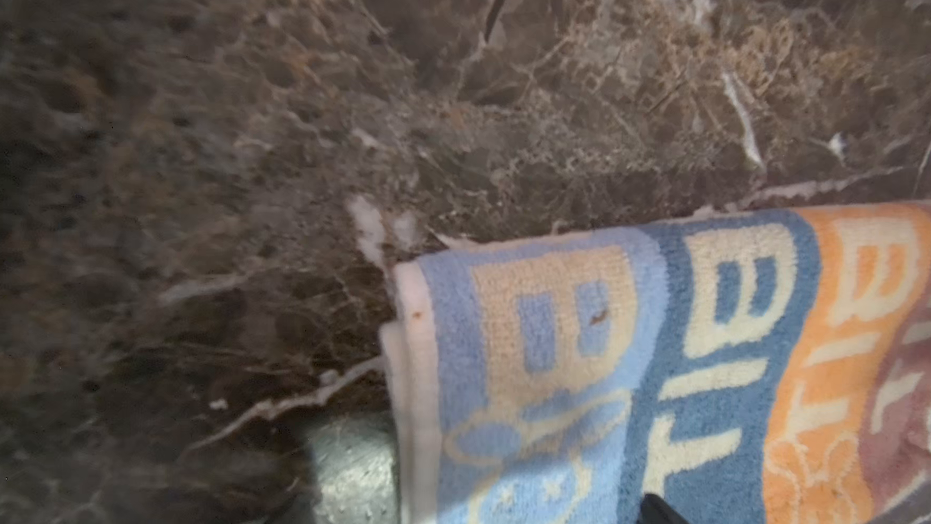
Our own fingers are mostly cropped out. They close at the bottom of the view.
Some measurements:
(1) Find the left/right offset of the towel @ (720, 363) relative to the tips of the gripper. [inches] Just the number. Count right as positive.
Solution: +3.0
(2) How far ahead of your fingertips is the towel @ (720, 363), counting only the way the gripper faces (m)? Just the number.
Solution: 0.028
